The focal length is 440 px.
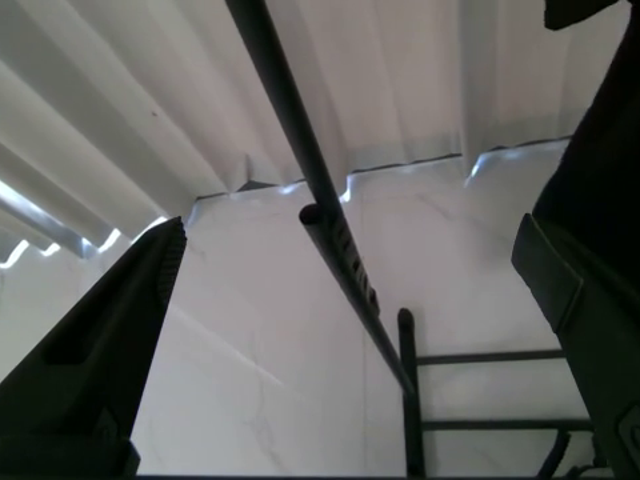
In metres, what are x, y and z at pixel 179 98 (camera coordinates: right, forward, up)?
(-0.360, 1.105, 0.365)

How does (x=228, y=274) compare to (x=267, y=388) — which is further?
(x=228, y=274)

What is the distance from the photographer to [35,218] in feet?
4.498

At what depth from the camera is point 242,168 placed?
1.362m

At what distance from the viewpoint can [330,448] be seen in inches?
38.84

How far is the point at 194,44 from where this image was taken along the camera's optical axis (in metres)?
0.951

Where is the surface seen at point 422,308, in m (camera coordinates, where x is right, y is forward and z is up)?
(0.262, 1.105, -0.176)

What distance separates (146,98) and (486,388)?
108.9cm

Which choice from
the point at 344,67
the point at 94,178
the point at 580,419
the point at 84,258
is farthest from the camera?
the point at 84,258

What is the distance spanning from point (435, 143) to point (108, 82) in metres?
0.886

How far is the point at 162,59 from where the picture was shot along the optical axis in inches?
39.28

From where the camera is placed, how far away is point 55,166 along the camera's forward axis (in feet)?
3.931

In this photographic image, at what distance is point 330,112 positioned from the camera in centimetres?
115.9

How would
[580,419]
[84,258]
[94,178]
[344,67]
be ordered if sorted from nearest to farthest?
1. [580,419]
2. [344,67]
3. [94,178]
4. [84,258]

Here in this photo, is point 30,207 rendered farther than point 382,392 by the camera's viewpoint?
Yes

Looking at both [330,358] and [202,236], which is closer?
[330,358]

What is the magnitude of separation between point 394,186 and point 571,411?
73.2 cm

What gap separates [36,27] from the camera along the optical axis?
923 millimetres

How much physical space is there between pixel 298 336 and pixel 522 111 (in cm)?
85.0

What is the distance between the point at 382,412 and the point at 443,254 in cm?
44.3

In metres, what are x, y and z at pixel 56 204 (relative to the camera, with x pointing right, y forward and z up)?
(-0.821, 1.333, 0.110)

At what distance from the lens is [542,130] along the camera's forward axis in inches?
47.39

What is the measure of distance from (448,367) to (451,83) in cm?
68.6
